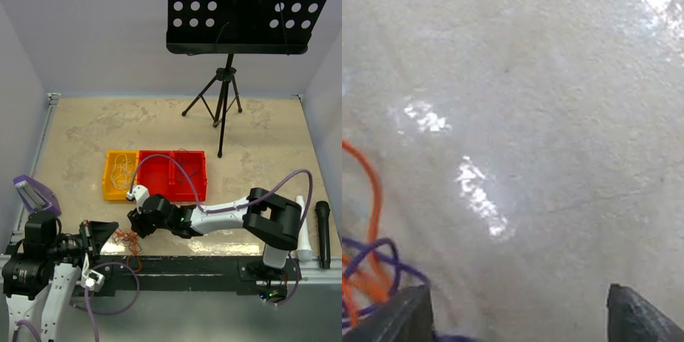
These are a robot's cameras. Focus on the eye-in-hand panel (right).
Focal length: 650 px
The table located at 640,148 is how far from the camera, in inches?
Around 7.0in.

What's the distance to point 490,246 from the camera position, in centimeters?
Roughly 18.5cm.

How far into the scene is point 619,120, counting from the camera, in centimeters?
About 18.0cm.

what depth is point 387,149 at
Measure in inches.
7.7in from the camera.

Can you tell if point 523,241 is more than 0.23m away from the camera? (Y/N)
N.

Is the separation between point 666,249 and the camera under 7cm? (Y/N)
N.

